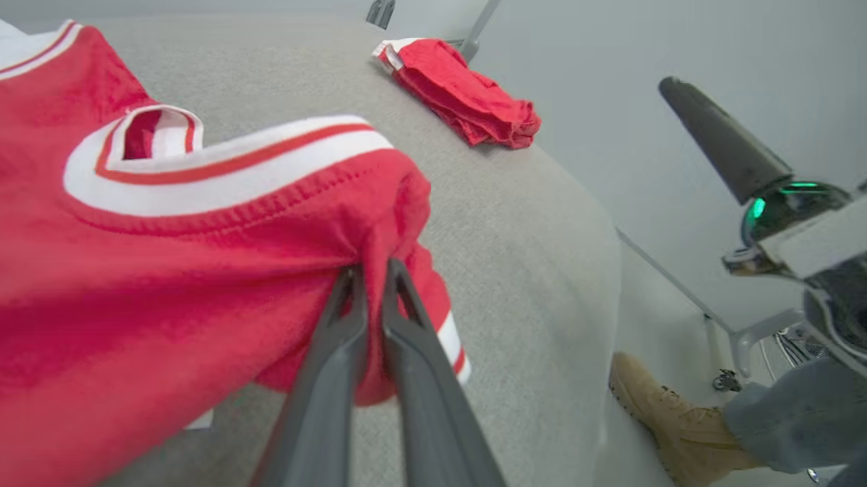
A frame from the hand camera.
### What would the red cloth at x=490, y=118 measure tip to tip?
20.2 centimetres.

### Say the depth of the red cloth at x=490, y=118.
36.8 centimetres.

